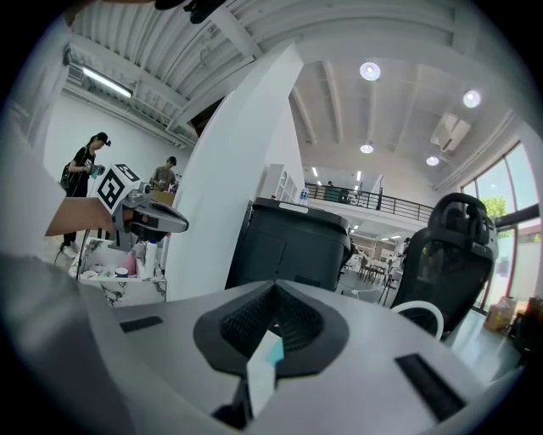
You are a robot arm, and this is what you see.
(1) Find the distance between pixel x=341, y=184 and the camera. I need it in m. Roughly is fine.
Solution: 5.6
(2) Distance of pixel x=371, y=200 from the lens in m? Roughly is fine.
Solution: 4.6
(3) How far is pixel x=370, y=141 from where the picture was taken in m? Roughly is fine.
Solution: 4.0
